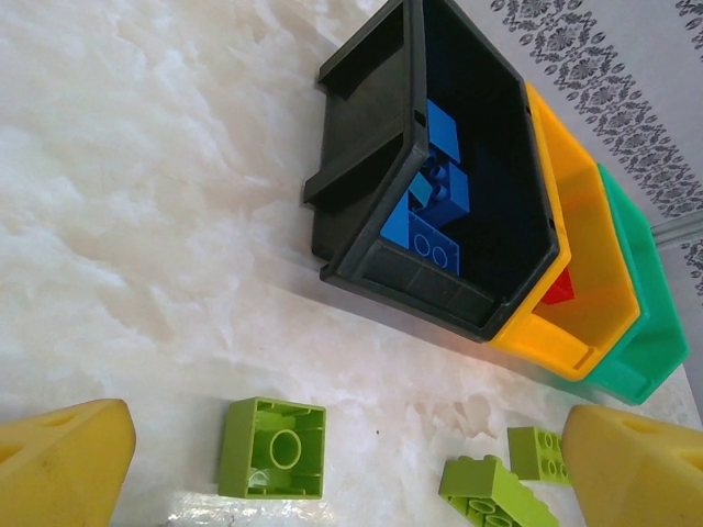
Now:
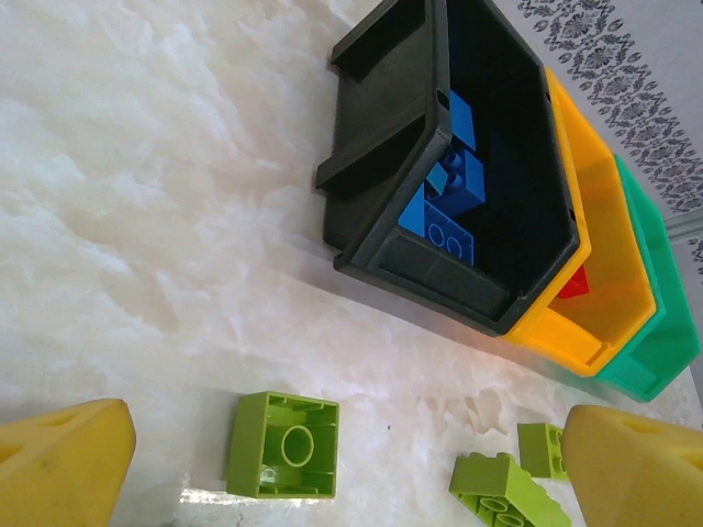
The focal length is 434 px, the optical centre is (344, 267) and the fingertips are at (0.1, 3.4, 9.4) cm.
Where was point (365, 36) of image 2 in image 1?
[350, 57]
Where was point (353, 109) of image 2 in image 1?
[339, 125]
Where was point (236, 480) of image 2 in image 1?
[227, 482]
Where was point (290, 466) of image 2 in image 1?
[279, 468]
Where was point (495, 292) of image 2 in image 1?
[479, 299]
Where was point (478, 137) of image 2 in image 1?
[462, 150]
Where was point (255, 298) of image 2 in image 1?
[245, 308]
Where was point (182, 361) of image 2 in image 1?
[176, 370]
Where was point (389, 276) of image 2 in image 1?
[373, 285]
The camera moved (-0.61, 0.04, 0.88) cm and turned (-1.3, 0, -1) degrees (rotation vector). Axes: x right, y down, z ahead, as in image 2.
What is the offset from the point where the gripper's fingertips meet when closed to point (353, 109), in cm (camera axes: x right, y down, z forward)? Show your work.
In image 1: (339, 125)
Lens distortion: small
With the camera's turn undone = (339, 125) rotated by (1.3, 0, 1) degrees = (342, 114)
Parallax in x = 342 − 353 = -11 px
Pixels from centre = 342 − 344 = -2 px
Depth = (focal length × move right − pixels from centre × move ahead) / parallax = (434 × (-0.61) − (-2) × 0.88) / (-11) = (-264.74 − (-1.76)) / (-11) = -262.98 / (-11) = 23.9 cm
Right of the camera = (x − centre x) × depth / focal length = (353 − 344) × 23.9 / 434 = 0.5 cm
Down from the camera = (y − centre y) × depth / focal length = (109 − 267) × 23.9 / 434 = -8.7 cm
From the fingertips = (right, down, depth) − fingertips = (0.5, -8.7, 23.9) − (0.1, 3.4, 9.4) = (0.4, -12.1, 14.5) cm
If I closed now, would that point be between the fingertips? no
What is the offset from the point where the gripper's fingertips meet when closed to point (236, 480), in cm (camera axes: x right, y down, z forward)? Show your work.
In image 1: (227, 482)
Lens distortion: small
With the camera's turn undone = (227, 482) rotated by (1.3, 0, 1) degrees = (225, 468)
Parallax in y = 468 − 480 = -12 px
Pixels from centre = 468 − 267 = 201 px
Depth = (focal length × move down − pixels from centre × move ahead) / parallax = (434 × 0.04 − 201 × 0.88) / (-12) = (17.36 − 176.88) / (-12) = -159.52 / (-12) = 13.3 cm
Right of the camera = (x − centre x) × depth / focal length = (236 − 344) × 13.3 / 434 = -3.3 cm
Down from the camera = (y − centre y) × depth / focal length = (480 − 267) × 13.3 / 434 = 6.5 cm
From the fingertips = (right, down, depth) − fingertips = (-3.3, 6.5, 13.3) − (0.1, 3.4, 9.4) = (-3.4, 3.1, 3.9) cm
If I closed now, would that point be between the fingertips? no
